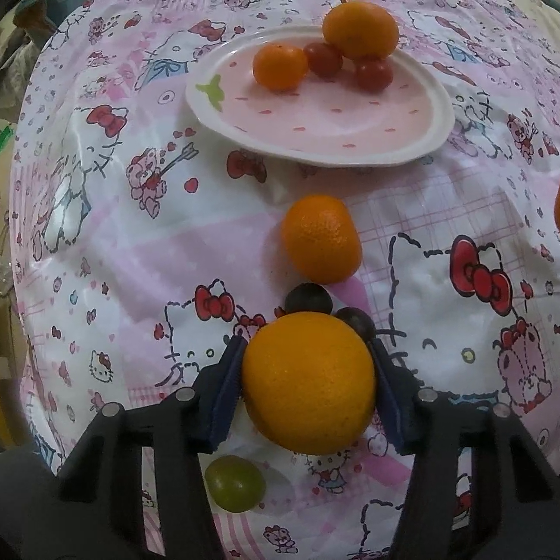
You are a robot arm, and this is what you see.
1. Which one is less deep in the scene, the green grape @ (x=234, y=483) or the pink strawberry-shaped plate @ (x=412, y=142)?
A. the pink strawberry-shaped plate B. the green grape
B
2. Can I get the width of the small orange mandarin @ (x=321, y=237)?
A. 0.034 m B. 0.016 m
A
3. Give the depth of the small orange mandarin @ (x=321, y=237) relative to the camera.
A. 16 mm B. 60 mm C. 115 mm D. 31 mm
C
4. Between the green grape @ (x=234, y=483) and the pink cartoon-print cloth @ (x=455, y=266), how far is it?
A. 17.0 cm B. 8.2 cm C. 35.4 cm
A
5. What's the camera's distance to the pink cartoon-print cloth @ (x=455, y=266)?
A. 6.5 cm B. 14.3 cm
B
